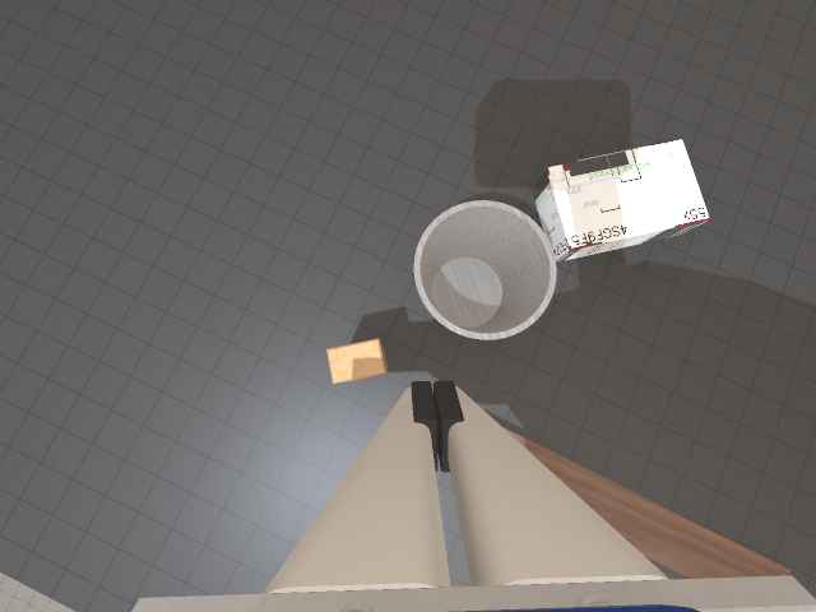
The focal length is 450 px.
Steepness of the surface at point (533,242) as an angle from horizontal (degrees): 81
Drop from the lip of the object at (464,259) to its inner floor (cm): 5.4
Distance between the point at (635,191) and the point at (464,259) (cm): 9.5
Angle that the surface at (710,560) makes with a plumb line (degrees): 90
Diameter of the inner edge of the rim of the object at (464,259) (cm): 5.6
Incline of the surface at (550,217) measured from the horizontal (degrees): 90
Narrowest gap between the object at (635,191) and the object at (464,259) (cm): 2.8
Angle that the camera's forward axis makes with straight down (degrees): 9
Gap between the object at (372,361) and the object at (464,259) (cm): 2.4
